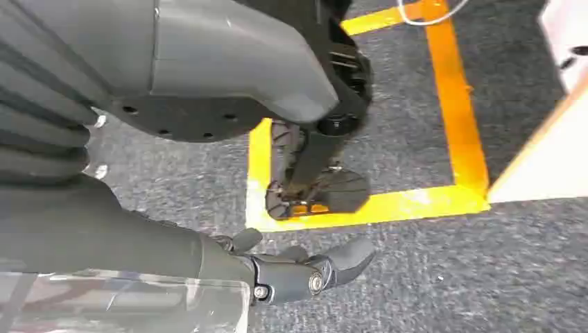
Question: How much distance lies between the surface at (433, 62) and the surface at (421, 198), point to point?
Answer: 335mm.

Question: What's the depth to the surface at (516, 262)?
Answer: 549mm.

Question: Give the 3D distance separating the surface at (574, 155) and the surface at (516, 262).
Answer: 245mm.

Question: How far into the scene is the surface at (433, 62), counting from the camera?
Answer: 718mm.

Question: From where this photo was taken, how far away is the surface at (367, 311)?
Answer: 597mm.

Question: What's nearer the camera in this picture, the surface at (464, 38) or the surface at (574, 155)?
Answer: The surface at (574, 155).

